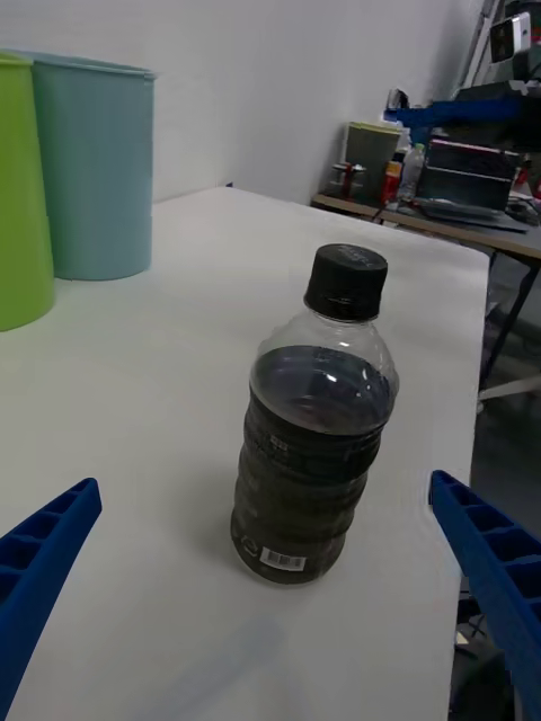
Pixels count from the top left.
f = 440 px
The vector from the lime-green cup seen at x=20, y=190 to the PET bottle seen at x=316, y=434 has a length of 0.36 m.
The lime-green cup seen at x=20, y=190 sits 0.38 m from the camera.
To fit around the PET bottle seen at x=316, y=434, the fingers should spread 0.06 m.
